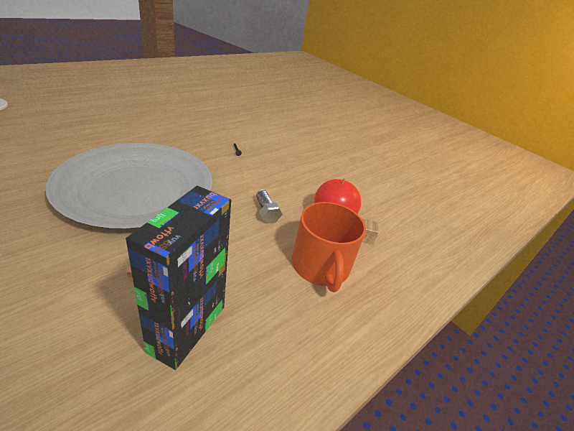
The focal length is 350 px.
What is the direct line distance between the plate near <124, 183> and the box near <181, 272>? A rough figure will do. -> 357 mm
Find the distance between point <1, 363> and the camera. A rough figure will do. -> 335 mm
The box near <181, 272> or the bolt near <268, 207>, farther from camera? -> The bolt
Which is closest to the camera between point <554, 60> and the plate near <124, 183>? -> The plate near <124, 183>
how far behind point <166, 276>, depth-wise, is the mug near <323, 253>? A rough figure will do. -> 168 mm
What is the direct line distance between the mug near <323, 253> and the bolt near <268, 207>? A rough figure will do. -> 138 mm
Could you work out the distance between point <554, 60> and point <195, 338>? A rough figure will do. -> 1051 mm
